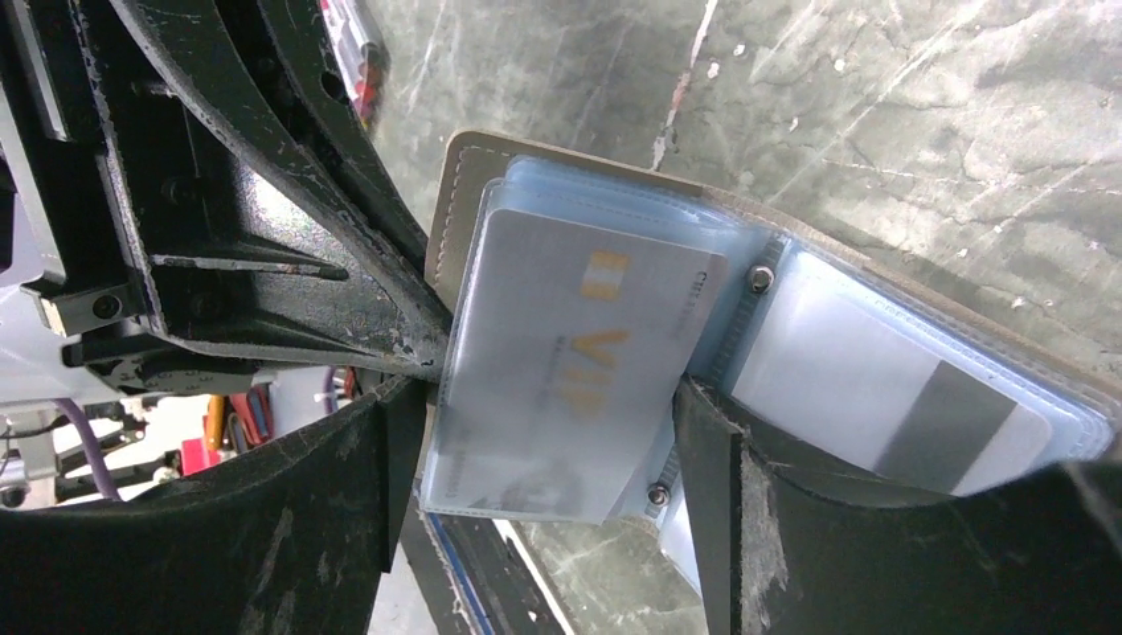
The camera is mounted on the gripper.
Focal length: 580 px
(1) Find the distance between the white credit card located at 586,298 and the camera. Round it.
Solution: Looking through the camera, the white credit card located at 586,298 is about 5 in away.
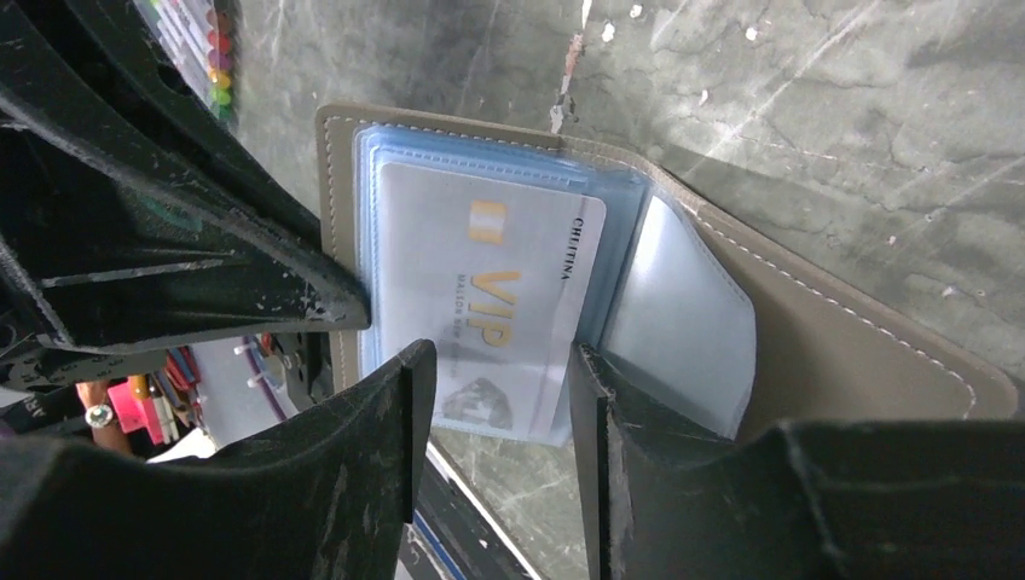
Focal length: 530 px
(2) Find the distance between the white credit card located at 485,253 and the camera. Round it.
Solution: Looking through the camera, the white credit card located at 485,253 is about 5 in away.
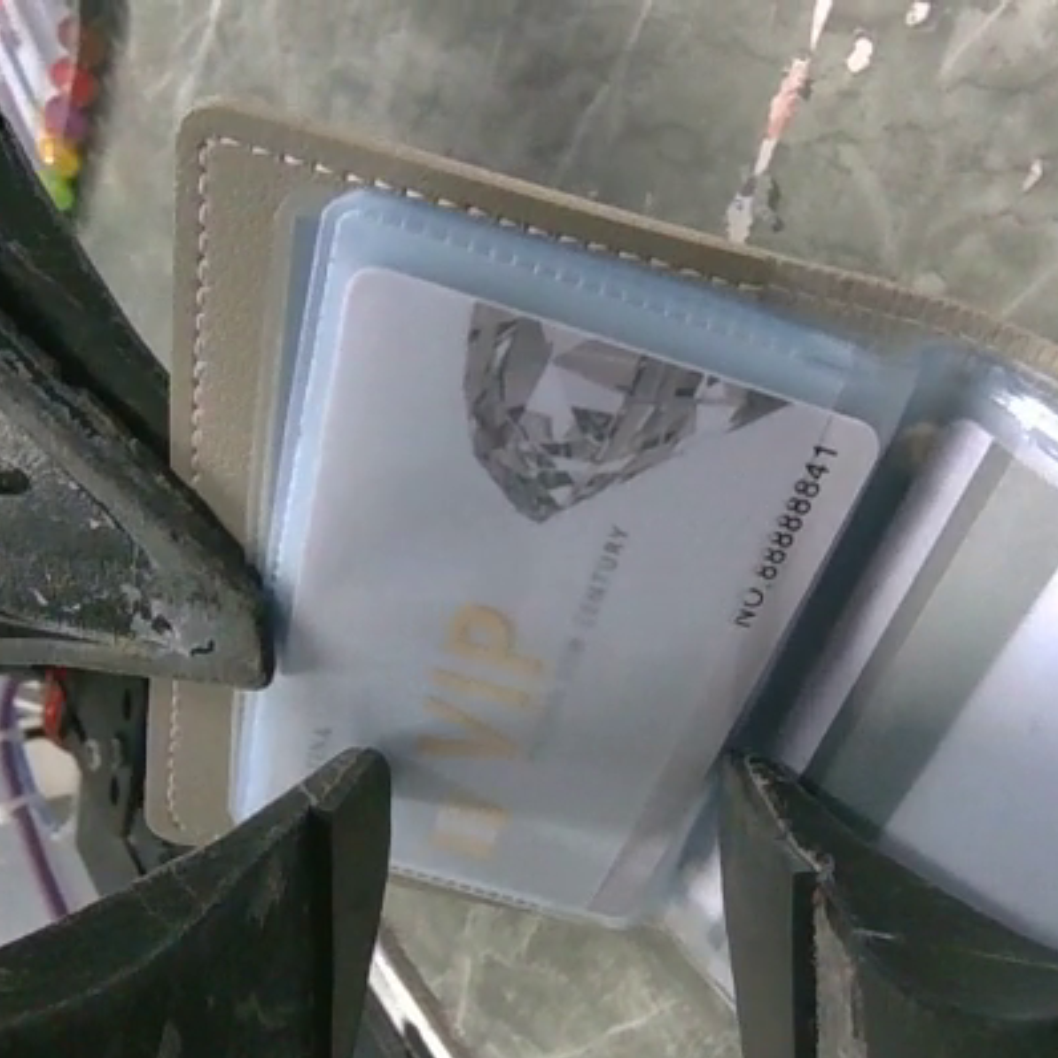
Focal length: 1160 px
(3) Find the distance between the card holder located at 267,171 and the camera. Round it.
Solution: Looking through the camera, the card holder located at 267,171 is about 4 in away.
